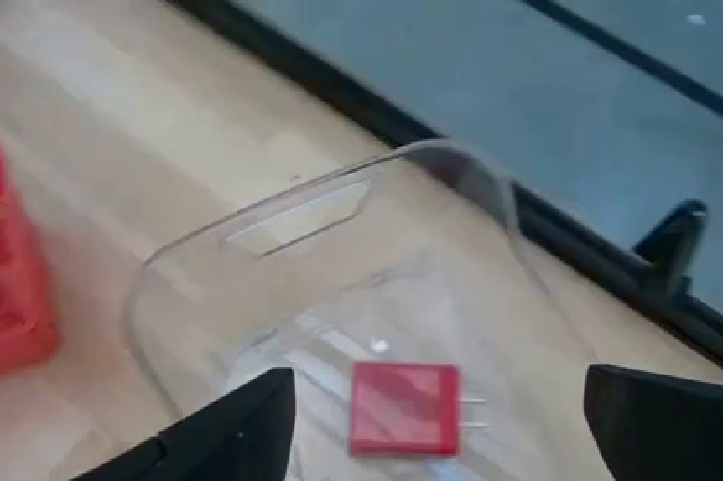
Query: Please check if the fingers are aligned to the red rectangular charger block seen at [406, 393] within 5cm. True or false?
Result: false
Query: What's the approach distance from the fingertips to the red rectangular charger block seen at [406, 393]?
Result: around 15.0cm
